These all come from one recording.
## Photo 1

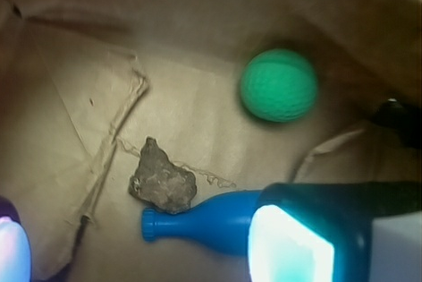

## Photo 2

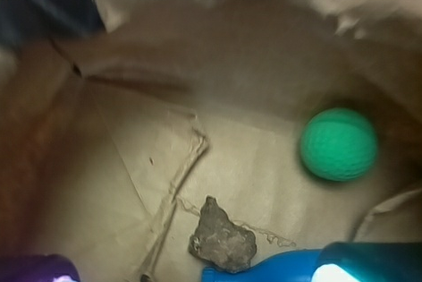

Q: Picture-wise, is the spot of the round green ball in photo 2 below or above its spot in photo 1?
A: below
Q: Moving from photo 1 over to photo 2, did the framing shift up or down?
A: up
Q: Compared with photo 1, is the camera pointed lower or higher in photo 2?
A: higher
